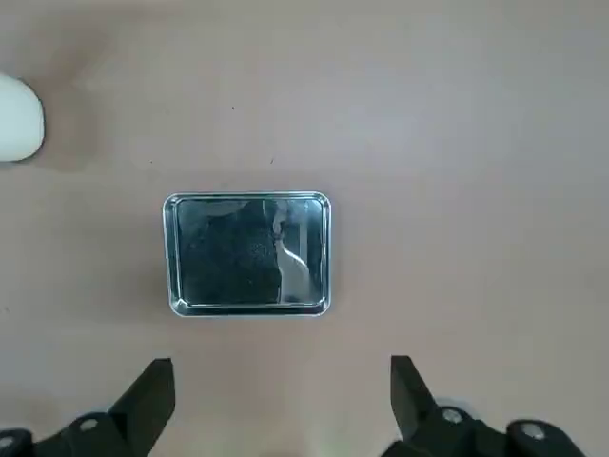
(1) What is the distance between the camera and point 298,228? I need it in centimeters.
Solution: 59.3 centimeters or so.
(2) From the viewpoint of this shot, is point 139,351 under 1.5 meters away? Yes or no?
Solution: yes
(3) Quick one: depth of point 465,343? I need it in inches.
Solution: 24.8 inches.
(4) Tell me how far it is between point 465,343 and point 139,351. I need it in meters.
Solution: My estimate is 0.565 meters.
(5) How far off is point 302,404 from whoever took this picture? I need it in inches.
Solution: Somewhere near 25.7 inches.
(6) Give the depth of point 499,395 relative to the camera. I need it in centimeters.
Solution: Approximately 64.6 centimeters.
